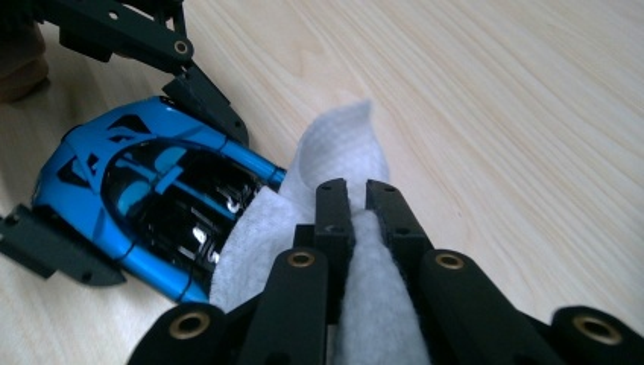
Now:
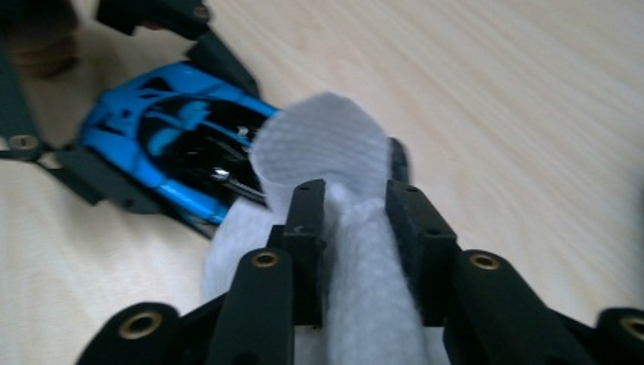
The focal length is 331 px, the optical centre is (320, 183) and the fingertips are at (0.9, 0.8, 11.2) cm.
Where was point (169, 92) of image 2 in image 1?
[144, 133]
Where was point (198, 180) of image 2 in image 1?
[171, 249]
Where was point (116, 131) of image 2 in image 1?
[80, 181]
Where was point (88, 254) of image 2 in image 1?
[49, 329]
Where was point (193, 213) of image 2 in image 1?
[163, 291]
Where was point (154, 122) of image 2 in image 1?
[123, 173]
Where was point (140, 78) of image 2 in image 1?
[114, 112]
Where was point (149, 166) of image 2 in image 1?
[115, 229]
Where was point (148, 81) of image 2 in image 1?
[121, 119]
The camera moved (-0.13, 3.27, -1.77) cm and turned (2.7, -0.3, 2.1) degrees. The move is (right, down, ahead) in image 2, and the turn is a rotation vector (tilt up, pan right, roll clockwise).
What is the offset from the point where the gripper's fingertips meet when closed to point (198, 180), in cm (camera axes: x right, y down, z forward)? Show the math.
Match in image 1: (171, 249)
Lens distortion: small
Corrected for the turn = (171, 249) rotated by (-2.7, 0.3, -2.1) degrees = (174, 271)
Parallax in y = 271 - 180 = 91 px
Pixels from centre = 271 - 183 = 88 px
Depth = (focal length * move down - pixels from centre * move ahead) / parallax = (331 * 3.27 - 88 * (-1.77)) / 91 = (1082.37 - (-155.76)) / 91 = 1238.13 / 91 = 13.6 cm
Right of the camera = (x - centre x) * depth / focal length = (198 - 320) * 13.6 / 331 = -5.0 cm
Down from the camera = (y - centre y) * depth / focal length = (180 - 183) * 13.6 / 331 = -0.1 cm
Offset = (right, down, depth) - fingertips = (-5.0, -0.1, 13.6) - (0.9, 0.8, 11.2) = (-5.9, -0.9, 2.4) cm
Would closing now pinch that exact spot? no
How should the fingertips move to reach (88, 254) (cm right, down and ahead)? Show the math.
Match in image 1: (49, 329)
Lens distortion: small
Corrected for the turn = (49, 329) rotated by (-2.7, 0.3, -2.1) degrees = (52, 357)
Parallax in y = 357 - 254 = 103 px
Pixels from centre = 357 - 183 = 174 px
Depth = (focal length * move down - pixels from centre * move ahead) / parallax = (331 * 3.27 - 174 * (-1.77)) / 103 = (1082.37 - (-307.98)) / 103 = 1390.35 / 103 = 13.5 cm
Right of the camera = (x - centre x) * depth / focal length = (88 - 320) * 13.5 / 331 = -9.5 cm
Down from the camera = (y - centre y) * depth / focal length = (254 - 183) * 13.5 / 331 = 2.9 cm
Offset = (right, down, depth) - fingertips = (-9.5, 2.9, 13.5) - (0.9, 0.8, 11.2) = (-10.4, 2.1, 2.3) cm
Would closing now pinch that exact spot? no
